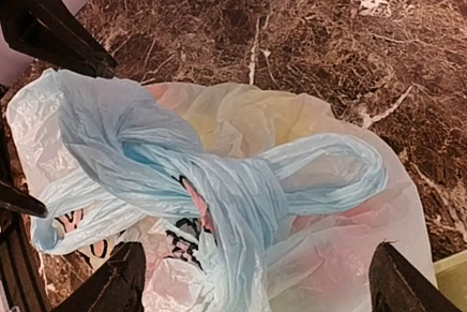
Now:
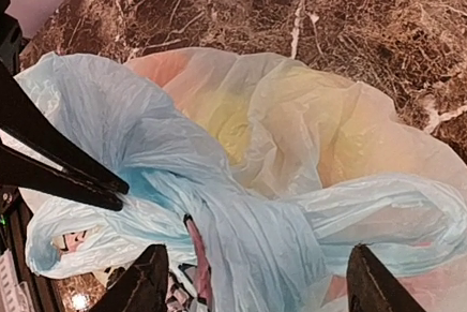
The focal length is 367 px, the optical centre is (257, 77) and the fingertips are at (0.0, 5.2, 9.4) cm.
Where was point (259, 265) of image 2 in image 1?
[242, 203]
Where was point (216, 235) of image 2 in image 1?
[209, 184]
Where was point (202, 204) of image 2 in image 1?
[192, 165]
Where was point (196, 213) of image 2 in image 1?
[189, 172]
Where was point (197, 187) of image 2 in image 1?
[184, 154]
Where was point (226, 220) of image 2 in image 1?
[214, 173]
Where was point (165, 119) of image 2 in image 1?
[150, 108]
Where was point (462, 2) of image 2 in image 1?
[385, 30]
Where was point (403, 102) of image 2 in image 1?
[341, 111]
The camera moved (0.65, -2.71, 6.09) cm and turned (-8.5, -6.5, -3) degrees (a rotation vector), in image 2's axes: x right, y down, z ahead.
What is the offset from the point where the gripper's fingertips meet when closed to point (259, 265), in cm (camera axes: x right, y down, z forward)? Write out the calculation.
Match in image 1: (242, 203)
Lens distortion: too large to triangulate
Estimated depth: about 10.2 cm
Right of the camera: about 0.1 cm
Down from the camera: about 5.7 cm
From the fingertips = (right, down, depth) - fingertips = (0.1, 5.7, 10.2) - (0.0, 5.2, 9.4) = (0.1, 0.5, 0.8) cm
Between the fingers? maybe
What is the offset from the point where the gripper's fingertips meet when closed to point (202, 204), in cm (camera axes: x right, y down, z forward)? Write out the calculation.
Match in image 1: (192, 165)
Lens distortion: small
Corrected for the turn = (192, 165) rotated by (8.5, 6.5, 3) degrees = (232, 106)
Disparity in y = 106 - 204 = -98 px
Pixels from centre = 106 - 77 = 29 px
Depth = (focal length * move down - pixels from centre * move ahead) / disparity = (367 * (-2.71) - 29 * 6.09) / (-98) = (-994.57 - 176.61) / (-98) = -1171.18 / (-98) = 12.0 cm
Right of the camera: about -1.8 cm
Down from the camera: about 4.3 cm
From the fingertips = (right, down, depth) - fingertips = (-1.8, 4.3, 12.0) - (0.0, 5.2, 9.4) = (-1.8, -0.9, 2.6) cm
Between the fingers? no
